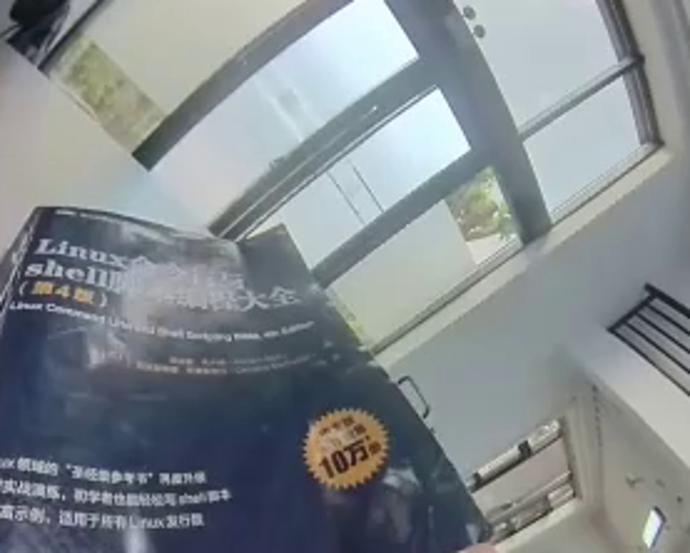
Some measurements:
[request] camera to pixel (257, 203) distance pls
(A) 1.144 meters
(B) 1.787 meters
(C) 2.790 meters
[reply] (C)
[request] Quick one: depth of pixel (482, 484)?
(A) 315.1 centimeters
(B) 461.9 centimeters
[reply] (B)
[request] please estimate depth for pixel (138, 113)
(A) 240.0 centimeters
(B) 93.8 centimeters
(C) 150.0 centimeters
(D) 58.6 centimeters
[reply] (A)
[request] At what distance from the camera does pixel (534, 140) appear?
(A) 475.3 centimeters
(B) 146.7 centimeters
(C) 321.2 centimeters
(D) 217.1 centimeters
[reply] (C)
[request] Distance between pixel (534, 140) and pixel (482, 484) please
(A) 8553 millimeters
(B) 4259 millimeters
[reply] (B)
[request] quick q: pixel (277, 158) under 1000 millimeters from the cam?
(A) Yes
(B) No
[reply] (B)
